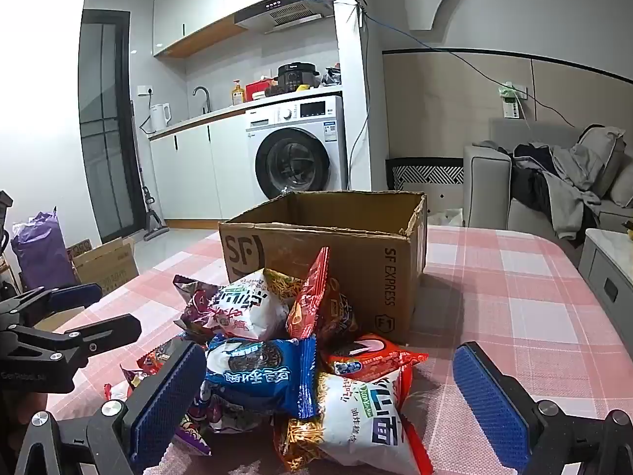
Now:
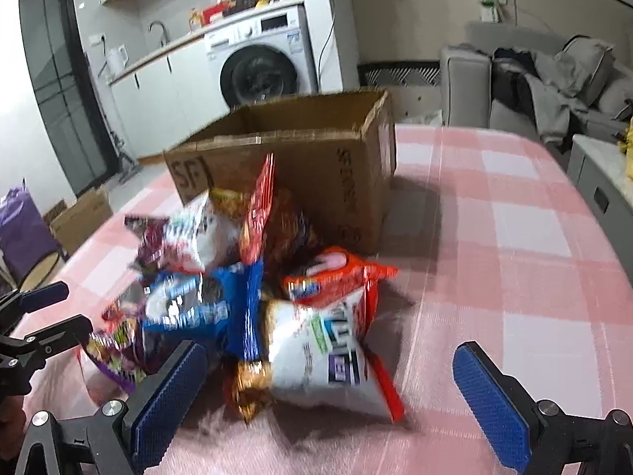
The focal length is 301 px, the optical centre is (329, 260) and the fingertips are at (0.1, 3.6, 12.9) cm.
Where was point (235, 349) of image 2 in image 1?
[290, 407]
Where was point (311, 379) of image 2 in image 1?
[357, 437]
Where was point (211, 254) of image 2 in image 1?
[264, 326]
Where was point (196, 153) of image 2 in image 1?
[253, 231]
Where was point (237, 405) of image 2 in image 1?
[282, 458]
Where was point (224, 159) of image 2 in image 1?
[279, 243]
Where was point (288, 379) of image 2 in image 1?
[338, 436]
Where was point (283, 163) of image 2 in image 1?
[336, 254]
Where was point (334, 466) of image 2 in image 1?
out of view
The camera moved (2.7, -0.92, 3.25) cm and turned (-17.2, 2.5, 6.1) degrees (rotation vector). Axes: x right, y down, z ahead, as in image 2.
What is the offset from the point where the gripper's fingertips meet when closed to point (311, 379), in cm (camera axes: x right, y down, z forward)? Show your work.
In image 1: (357, 437)
Lens distortion: too large to triangulate
Depth by eye ≈ 14.6 cm
Right of the camera ≈ -0.9 cm
Down from the camera ≈ 6.1 cm
From the fingertips = (right, down, depth) - fingertips = (-0.9, 6.1, 14.6) - (0.1, 3.6, 12.9) = (-1.0, 2.5, 1.7) cm
Between the fingers? no
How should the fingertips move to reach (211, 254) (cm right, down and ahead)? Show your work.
In image 1: (264, 326)
Lens distortion: too large to triangulate
Depth by eye ≈ 23.0 cm
Right of the camera ≈ -9.5 cm
Down from the camera ≈ -0.4 cm
From the fingertips = (right, down, depth) - fingertips = (-9.5, -0.4, 23.0) - (0.1, 3.6, 12.9) = (-9.6, -4.0, 10.1) cm
Between the fingers? no
